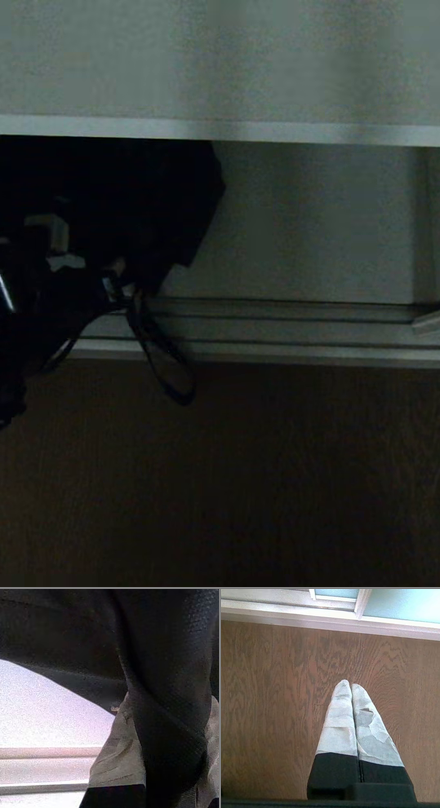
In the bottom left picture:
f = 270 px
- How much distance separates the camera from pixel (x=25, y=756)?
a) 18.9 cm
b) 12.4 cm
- a
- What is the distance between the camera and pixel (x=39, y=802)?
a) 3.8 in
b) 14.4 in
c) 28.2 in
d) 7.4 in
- d
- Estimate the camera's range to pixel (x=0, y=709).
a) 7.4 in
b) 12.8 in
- a
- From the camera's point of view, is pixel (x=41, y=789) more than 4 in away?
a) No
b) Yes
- b
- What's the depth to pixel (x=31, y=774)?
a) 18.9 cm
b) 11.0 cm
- a
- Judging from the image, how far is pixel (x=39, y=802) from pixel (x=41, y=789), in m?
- 0.009 m
